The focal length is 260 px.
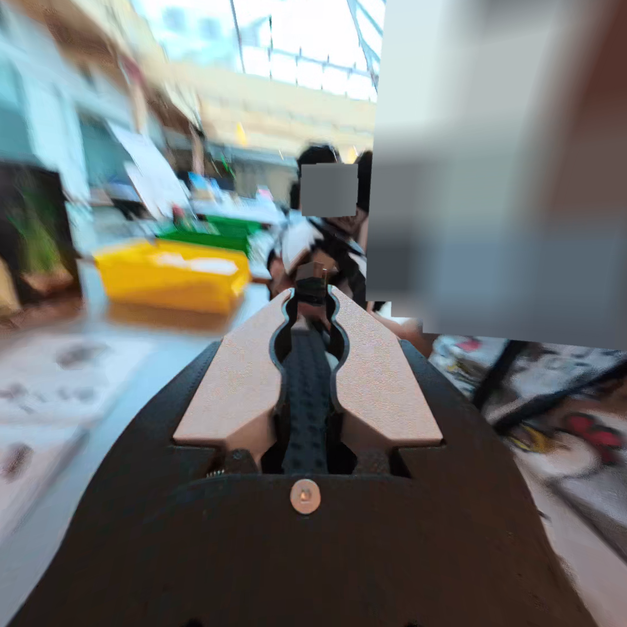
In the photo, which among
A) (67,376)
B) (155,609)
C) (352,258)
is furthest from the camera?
(67,376)

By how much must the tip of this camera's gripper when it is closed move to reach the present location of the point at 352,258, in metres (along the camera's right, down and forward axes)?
(0.037, -0.037, 0.091)

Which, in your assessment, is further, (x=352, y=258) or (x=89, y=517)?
(x=352, y=258)

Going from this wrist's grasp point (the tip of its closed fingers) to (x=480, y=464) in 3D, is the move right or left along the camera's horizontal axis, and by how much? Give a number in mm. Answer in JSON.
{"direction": "right", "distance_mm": 38}

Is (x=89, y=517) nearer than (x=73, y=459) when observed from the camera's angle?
Yes

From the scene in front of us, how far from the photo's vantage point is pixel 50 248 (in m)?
0.461

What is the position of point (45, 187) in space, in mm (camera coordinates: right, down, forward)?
(-447, -209, 439)

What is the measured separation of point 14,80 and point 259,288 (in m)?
6.726

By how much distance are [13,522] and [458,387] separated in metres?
0.403

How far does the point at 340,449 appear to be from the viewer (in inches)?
11.31

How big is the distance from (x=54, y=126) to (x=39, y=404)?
7.435 metres

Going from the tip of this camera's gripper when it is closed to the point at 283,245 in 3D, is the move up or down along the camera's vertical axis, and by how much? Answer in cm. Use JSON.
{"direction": "up", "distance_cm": 3.7}

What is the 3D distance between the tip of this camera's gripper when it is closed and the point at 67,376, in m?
0.393

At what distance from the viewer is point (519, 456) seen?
0.692 feet

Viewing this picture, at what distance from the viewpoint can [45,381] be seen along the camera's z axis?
33.6cm

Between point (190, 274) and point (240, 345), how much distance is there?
0.539 metres

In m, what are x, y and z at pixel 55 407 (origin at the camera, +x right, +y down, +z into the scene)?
(-0.296, 0.108, 0.301)

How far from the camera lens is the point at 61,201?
0.465 m

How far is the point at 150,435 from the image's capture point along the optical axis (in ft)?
0.213

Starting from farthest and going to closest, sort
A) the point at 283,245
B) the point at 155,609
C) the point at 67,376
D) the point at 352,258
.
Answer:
1. the point at 67,376
2. the point at 352,258
3. the point at 283,245
4. the point at 155,609

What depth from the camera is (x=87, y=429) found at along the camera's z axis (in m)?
0.281

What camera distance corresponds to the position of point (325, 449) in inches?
11.18

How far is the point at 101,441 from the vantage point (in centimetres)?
27.2

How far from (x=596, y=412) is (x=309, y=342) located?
1.240ft

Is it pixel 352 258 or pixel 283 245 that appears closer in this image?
pixel 283 245

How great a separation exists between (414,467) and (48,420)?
0.390 metres

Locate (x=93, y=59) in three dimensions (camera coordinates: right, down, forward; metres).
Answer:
(-4.112, -4.740, 4.911)
